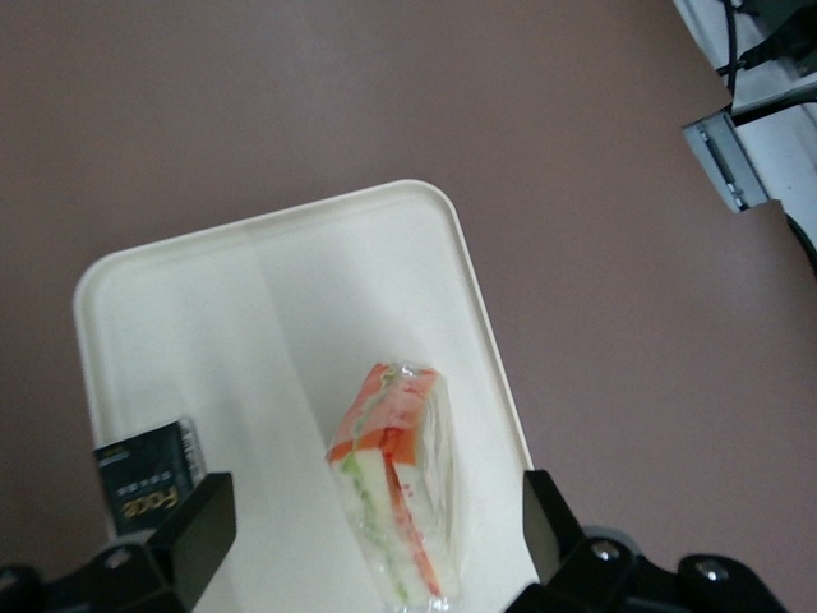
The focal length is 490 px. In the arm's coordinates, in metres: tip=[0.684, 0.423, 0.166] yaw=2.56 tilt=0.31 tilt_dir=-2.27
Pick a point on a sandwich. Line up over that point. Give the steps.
Sandwich: at (398, 475)
Spot straight below the gripper: (388, 453)
Error right in the picture ≈ 0.004 m
Error up in the picture ≈ -0.010 m
Picture right, in the arm's axes = (cos(yaw), sin(yaw)) = (cos(2.56), sin(2.56)) = (-0.836, 0.549)
Picture up, in the arm's axes = (-sin(yaw), cos(yaw)) = (-0.549, -0.836)
Move = error right * picture right + error up * picture up = 0.004 * (-0.836, 0.549) + (-0.010) * (-0.549, -0.836) = (0.002, 0.011) m
Goal = tip + move = (0.684, 0.423) + (0.002, 0.011) = (0.686, 0.434) m
Length of the move = sqrt(0.002^2 + 0.011^2) = 0.011 m
Lined up before the move (within 0.02 m)? 0.011 < 0.02, so yes
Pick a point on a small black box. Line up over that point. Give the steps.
Small black box: at (147, 475)
Spot straight below the gripper: (388, 453)
Error right in the picture ≈ -0.146 m
Error up in the picture ≈ -0.020 m
Picture right, in the arm's axes = (cos(yaw), sin(yaw)) = (cos(2.56), sin(2.56)) = (-0.836, 0.549)
Picture up, in the arm's axes = (-sin(yaw), cos(yaw)) = (-0.549, -0.836)
Move = error right * picture right + error up * picture up = -0.146 * (-0.836, 0.549) + (-0.020) * (-0.549, -0.836) = (0.133, -0.063) m
Goal = tip + move = (0.684, 0.423) + (0.133, -0.063) = (0.817, 0.360) m
Length of the move = sqrt(0.133^2 + (-0.063)^2) = 0.147 m
Lined up before the move (within 0.02 m)? 0.147 >= 0.02, so no
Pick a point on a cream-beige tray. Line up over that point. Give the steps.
Cream-beige tray: at (230, 319)
Spot straight below the gripper: (388, 453)
Error right in the picture ≈ -0.110 m
Error up in the picture ≈ 0.078 m
Picture right, in the arm's axes = (cos(yaw), sin(yaw)) = (cos(2.56), sin(2.56)) = (-0.836, 0.549)
Picture up, in the arm's axes = (-sin(yaw), cos(yaw)) = (-0.549, -0.836)
Move = error right * picture right + error up * picture up = -0.110 * (-0.836, 0.549) + 0.078 * (-0.549, -0.836) = (0.049, -0.126) m
Goal = tip + move = (0.684, 0.423) + (0.049, -0.126) = (0.733, 0.297) m
Length of the move = sqrt(0.049^2 + (-0.126)^2) = 0.135 m
Lined up before the move (within 0.02 m)? 0.135 >= 0.02, so no
